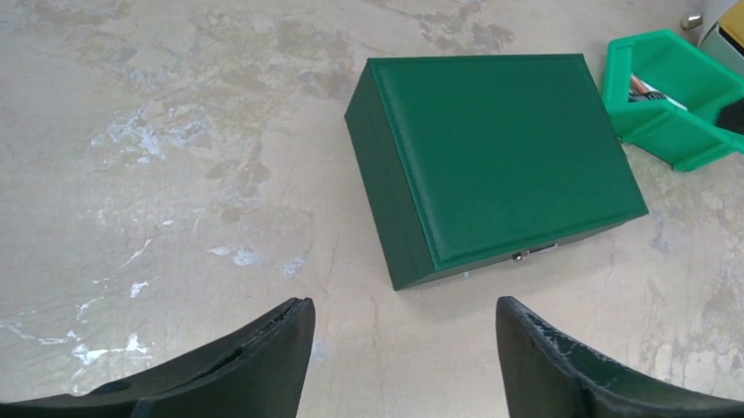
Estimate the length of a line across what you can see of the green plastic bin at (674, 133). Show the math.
Physical size ≈ 17.7 cm
Edges: (662, 29), (691, 169)
Size in pixels = √((691 − 662)² + (169 − 29)²) = 143 px
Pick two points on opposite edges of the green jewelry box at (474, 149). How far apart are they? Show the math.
Physical size ≈ 23.4 cm
Edges: (364, 181), (606, 112)
Size in pixels = √((606 − 364)² + (181 − 112)²) = 252 px
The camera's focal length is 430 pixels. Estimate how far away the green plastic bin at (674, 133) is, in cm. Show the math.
Distance from the camera = focal length × physical size / size in pixels = 430 × 17.7 / 143 = 53.2 cm
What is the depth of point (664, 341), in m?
0.473
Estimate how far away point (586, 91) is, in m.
0.399
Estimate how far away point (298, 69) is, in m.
0.393
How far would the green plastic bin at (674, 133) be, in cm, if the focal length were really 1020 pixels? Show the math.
Distance from the camera = focal length × physical size / size in pixels = 1020 × 17.7 / 143 = 126.3 cm
